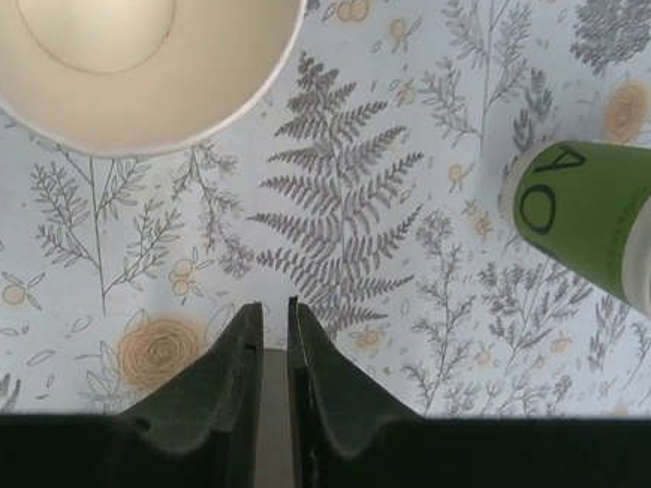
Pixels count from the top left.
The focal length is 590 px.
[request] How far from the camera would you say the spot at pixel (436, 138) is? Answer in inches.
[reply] The depth is 12.8 inches.
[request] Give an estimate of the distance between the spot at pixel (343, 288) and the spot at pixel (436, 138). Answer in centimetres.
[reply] About 9.6 centimetres.
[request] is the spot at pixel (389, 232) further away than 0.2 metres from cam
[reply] Yes.
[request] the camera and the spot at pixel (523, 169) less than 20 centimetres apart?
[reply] No.
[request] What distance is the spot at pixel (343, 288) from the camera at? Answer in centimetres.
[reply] Approximately 33.1 centimetres.
